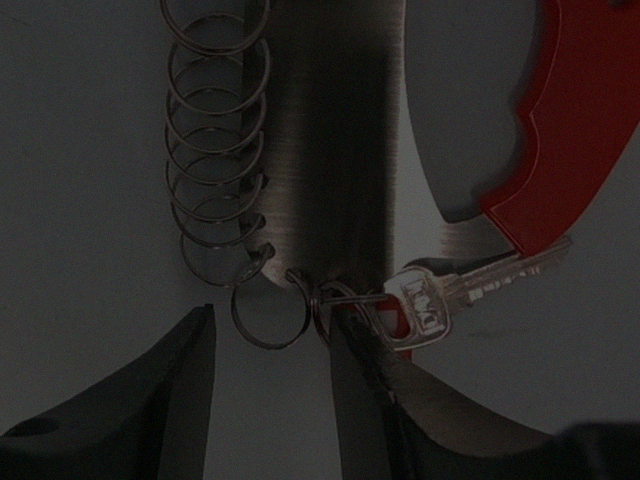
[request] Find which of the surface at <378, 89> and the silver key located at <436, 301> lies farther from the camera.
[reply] The farther one is the silver key located at <436, 301>.
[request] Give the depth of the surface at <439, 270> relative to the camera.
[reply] It's 15.1 cm away.
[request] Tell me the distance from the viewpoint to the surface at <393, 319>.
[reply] 15.5 cm from the camera.
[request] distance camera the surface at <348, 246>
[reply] Close to 14.8 cm.
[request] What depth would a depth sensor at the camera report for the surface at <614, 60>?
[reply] Roughly 12.8 cm.
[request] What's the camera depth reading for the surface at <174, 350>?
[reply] Close to 10.9 cm.
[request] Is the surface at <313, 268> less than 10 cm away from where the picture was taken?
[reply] No
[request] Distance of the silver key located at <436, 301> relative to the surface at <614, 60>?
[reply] approx 6.8 cm
